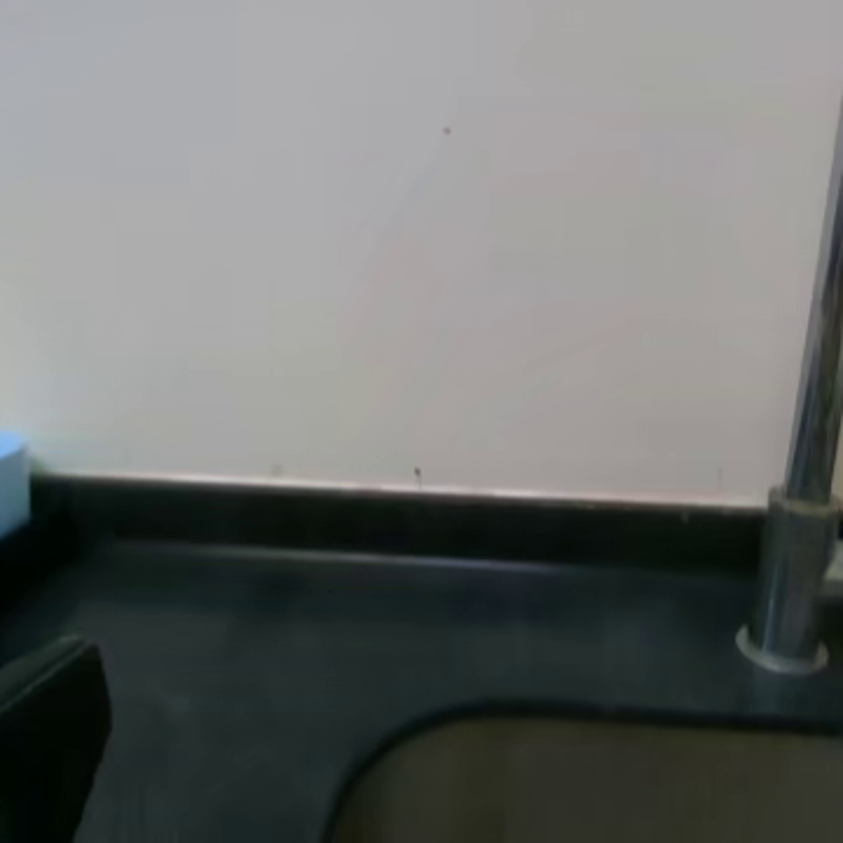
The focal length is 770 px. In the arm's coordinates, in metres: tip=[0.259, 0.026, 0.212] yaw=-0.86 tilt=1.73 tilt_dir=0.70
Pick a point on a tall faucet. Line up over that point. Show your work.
Tall faucet: pixel (830, 352)
Spot straight below the gripper: below the image
Offset right in the image ≈ 0.173 m
Offset up in the image ≈ 0.306 m
Image right, in the arm's axes = (cos(yaw), sin(yaw)) = (cos(-0.86), sin(-0.86)) = (0.652, -0.758)
Image up, in the arm's axes = (-sin(yaw), cos(yaw)) = (0.758, 0.652)
Move = offset right * image right + offset up * image up = 0.173 * (0.652, -0.758) + 0.306 * (0.758, 0.652) = (0.345, 0.068) m
Target = tip + move = (0.259, 0.026) + (0.345, 0.068) = (0.604, 0.094) m
Distance to move = sqrt(0.345^2 + 0.068^2) = 0.352 m
Lined up before the move (within 0.02 m)? 0.352 >= 0.02, so no
